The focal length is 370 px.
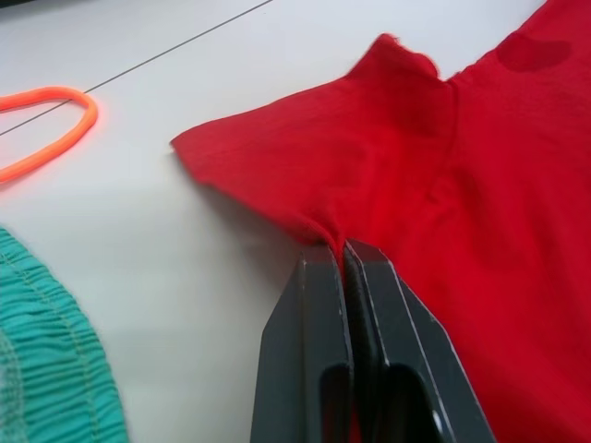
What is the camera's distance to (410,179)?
5.08 inches

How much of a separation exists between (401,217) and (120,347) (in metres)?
0.097

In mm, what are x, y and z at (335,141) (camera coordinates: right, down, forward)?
(15, -30, 138)

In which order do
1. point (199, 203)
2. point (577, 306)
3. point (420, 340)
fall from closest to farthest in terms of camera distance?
point (420, 340), point (577, 306), point (199, 203)

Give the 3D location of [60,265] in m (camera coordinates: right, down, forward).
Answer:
(-0.084, 0.016, 0.130)

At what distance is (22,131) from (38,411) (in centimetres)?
14.2

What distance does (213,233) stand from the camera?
135 mm

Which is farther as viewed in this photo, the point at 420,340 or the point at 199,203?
the point at 199,203

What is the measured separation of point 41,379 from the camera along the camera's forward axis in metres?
0.097

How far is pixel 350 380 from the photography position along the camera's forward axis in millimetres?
57

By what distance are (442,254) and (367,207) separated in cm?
2.6

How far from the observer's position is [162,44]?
22.4 centimetres

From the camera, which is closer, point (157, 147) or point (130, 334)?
point (130, 334)

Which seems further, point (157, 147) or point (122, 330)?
point (157, 147)

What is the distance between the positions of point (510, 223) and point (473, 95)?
0.241 feet

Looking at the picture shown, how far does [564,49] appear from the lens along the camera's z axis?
19.0 centimetres

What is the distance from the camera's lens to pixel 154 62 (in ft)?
0.702

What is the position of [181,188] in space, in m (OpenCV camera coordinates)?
(-0.047, -0.014, 0.151)

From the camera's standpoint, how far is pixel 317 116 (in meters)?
0.152

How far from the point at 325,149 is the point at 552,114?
107mm

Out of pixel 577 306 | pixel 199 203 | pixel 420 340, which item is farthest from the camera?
pixel 199 203

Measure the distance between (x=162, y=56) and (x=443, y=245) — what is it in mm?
196

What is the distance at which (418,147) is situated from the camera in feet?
0.463
